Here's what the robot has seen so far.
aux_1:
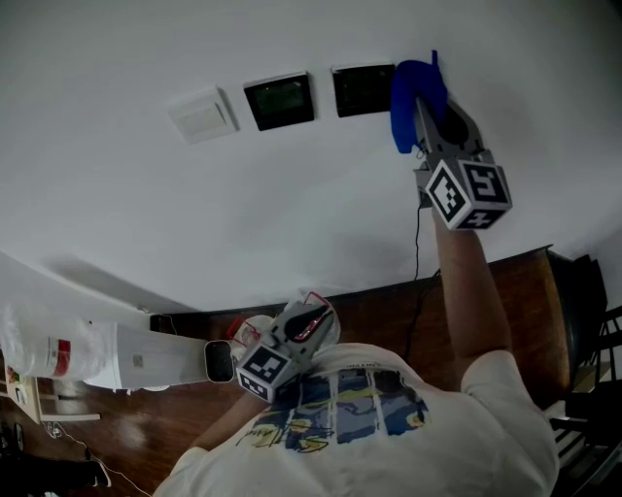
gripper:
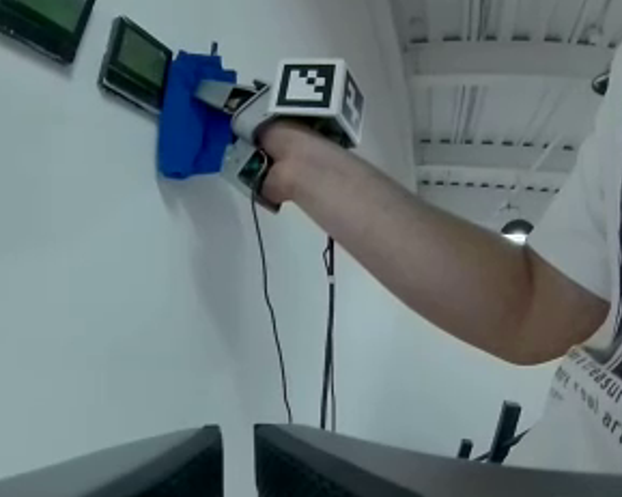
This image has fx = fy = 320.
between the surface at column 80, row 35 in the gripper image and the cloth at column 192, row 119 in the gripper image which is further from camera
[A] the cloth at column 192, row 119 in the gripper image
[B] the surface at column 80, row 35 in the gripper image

A

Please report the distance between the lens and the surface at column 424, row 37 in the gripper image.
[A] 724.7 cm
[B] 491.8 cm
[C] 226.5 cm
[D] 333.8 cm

C

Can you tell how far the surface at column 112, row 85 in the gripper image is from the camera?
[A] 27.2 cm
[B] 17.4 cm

A

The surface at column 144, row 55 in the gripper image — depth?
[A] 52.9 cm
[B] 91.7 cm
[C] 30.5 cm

C

